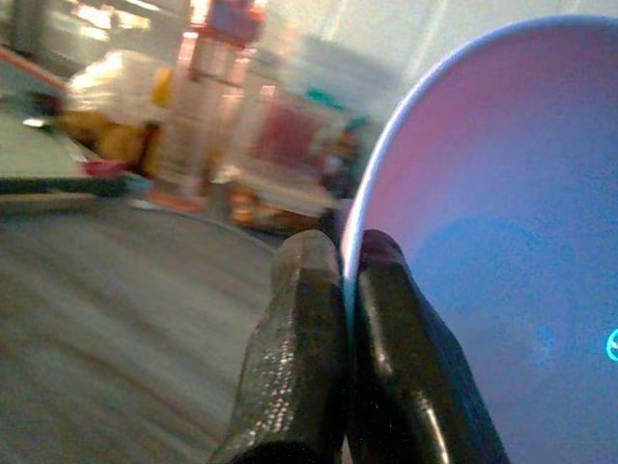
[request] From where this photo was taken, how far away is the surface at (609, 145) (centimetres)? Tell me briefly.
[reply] The estimated depth of the surface at (609, 145) from the camera is 11.6cm.
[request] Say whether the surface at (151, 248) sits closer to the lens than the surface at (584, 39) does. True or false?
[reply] False.
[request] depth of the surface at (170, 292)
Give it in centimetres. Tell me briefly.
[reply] The camera sees the surface at (170, 292) at a depth of 33.0cm.
